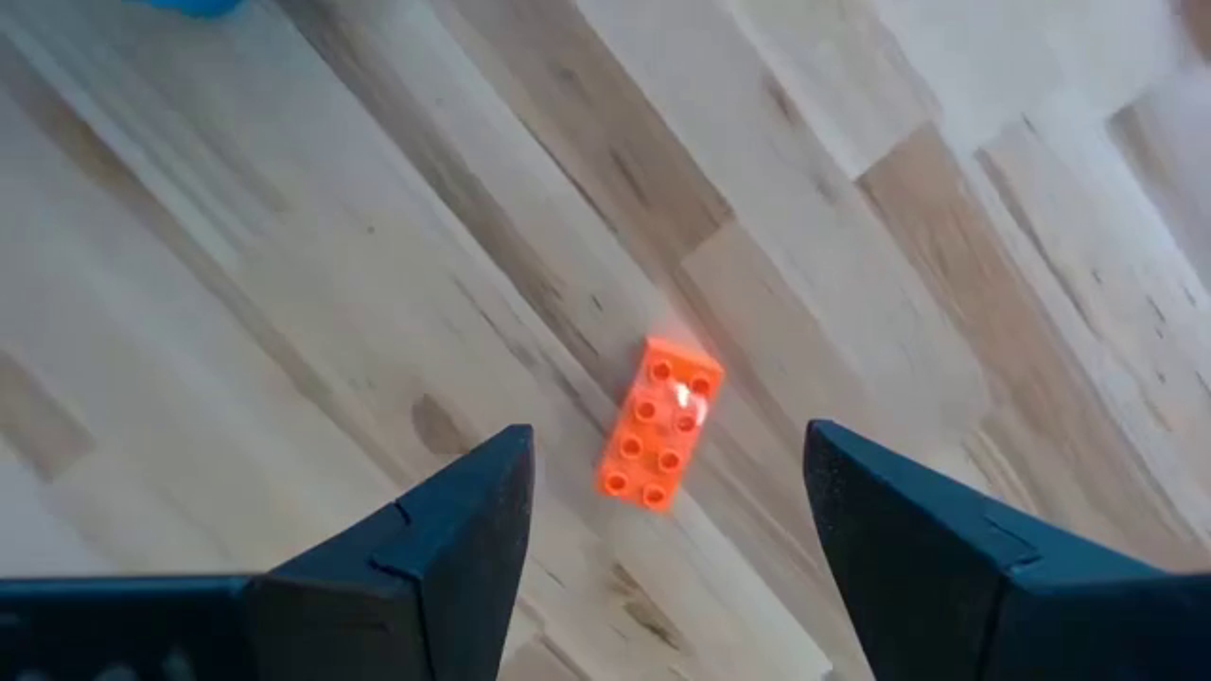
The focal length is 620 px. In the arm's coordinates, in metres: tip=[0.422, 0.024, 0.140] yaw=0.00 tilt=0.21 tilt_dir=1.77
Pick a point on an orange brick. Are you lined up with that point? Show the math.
Orange brick: at (674, 388)
Spot straight below the gripper: (660, 332)
Offset right in the image ≈ 0.005 m
Offset up in the image ≈ -0.020 m
Image right, in the arm's axes = (cos(yaw), sin(yaw)) = (cos(0.00), sin(0.00)) = (1.000, 0.000)
Image up, in the arm's axes = (-sin(yaw), cos(yaw)) = (0.000, 1.000)
Move = offset right * image right + offset up * image up = 0.005 * (1.000, 0.000) + (-0.020) * (0.000, 1.000) = (0.005, -0.020) m
Goal = tip + move = (0.422, 0.024) + (0.005, -0.020) = (0.427, 0.004) m
Distance to move = sqrt(0.005^2 + (-0.020)^2) = 0.021 m
Lined up (within 0.02 m)? 0.021 >= 0.02, so no
